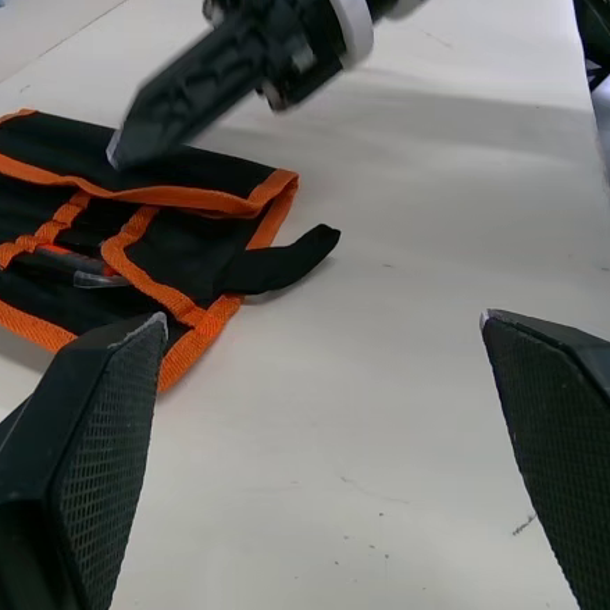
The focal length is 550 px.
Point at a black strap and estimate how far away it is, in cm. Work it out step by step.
Position in the image: (261, 270)
Edge pixels: (218, 286), (337, 243)
Apparent size = √((337 − 218)² + (286 − 243)²) = 127 px
Actual size ≈ 5.3 cm
Depth = focal length × actual size / apparent size = 550 × 5.3 / 127 = 23.0 cm
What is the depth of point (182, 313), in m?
0.205
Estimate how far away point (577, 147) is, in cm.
29.5
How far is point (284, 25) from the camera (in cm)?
21.5
